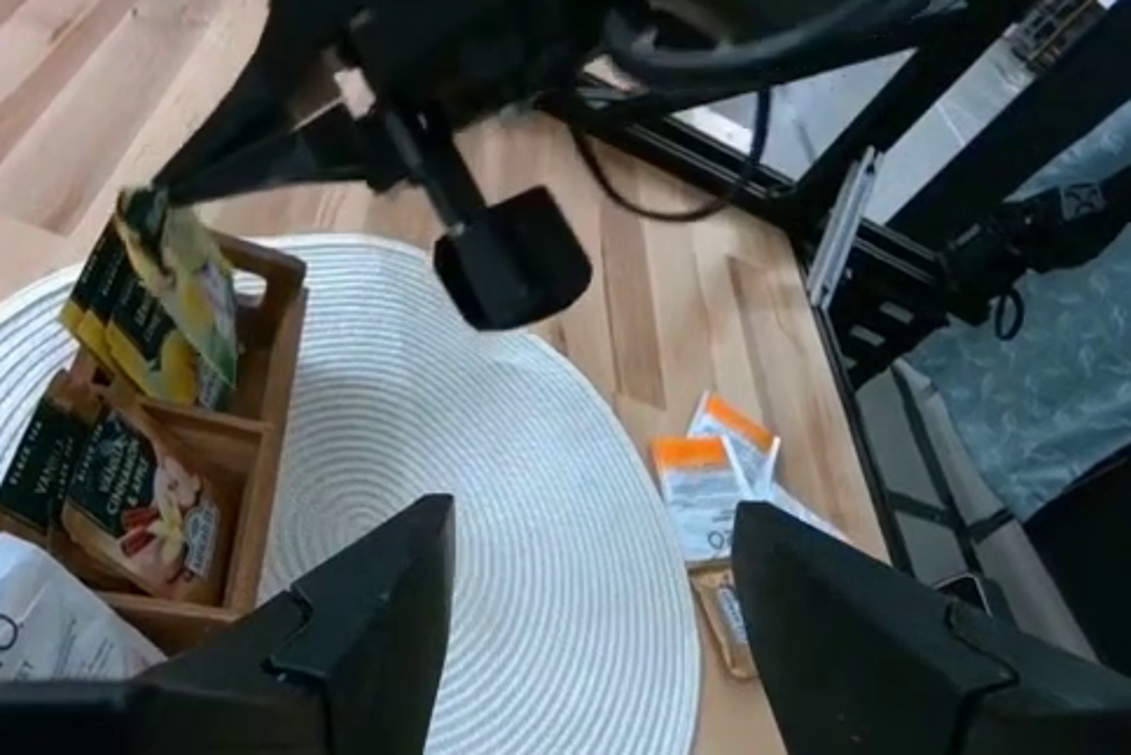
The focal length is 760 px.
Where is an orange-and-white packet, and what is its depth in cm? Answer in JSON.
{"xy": [702, 480], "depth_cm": 47.1}
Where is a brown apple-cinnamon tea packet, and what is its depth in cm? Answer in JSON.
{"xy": [711, 578], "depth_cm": 43.4}
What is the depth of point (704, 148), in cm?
74.0
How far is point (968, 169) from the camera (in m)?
2.260
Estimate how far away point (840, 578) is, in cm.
8.0
